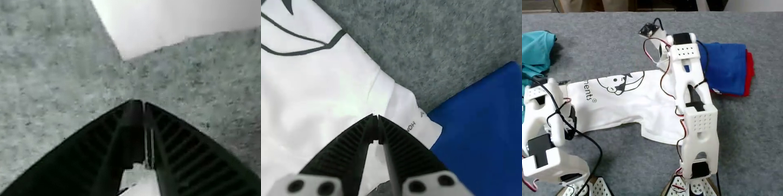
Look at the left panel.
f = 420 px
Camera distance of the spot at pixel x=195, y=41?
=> 15.1 cm from the camera.
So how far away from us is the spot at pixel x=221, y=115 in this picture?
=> Somewhere near 18.9 cm.
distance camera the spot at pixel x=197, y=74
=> About 16.6 cm from the camera.
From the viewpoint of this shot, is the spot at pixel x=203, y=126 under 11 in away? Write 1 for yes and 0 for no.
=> 1
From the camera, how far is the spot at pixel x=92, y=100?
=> Depth: 17.4 cm.
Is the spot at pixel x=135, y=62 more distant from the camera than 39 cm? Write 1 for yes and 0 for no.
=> 0
